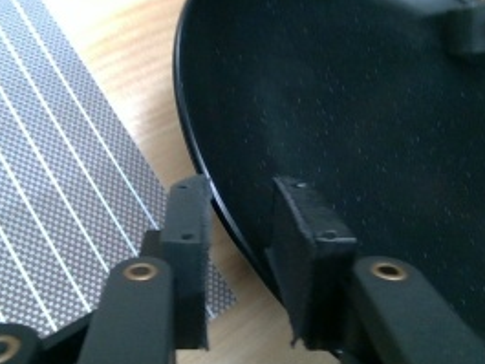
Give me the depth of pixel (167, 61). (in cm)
About 19.4 cm
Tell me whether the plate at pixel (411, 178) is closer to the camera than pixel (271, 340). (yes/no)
No
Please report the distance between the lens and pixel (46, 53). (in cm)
About 17.1 cm
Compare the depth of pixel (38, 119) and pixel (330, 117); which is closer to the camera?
Pixel (38, 119)
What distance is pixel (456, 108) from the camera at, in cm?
About 21.7 cm
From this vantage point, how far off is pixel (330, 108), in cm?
About 19.0 cm
